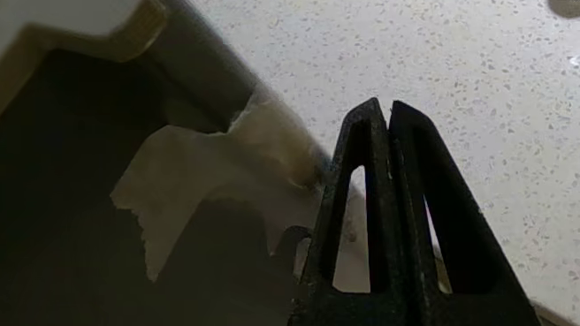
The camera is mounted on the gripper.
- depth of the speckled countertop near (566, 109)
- 14.4 inches
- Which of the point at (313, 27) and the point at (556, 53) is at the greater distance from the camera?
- the point at (313, 27)
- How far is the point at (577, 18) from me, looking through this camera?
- 15.3 inches
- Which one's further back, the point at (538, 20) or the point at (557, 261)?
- the point at (538, 20)
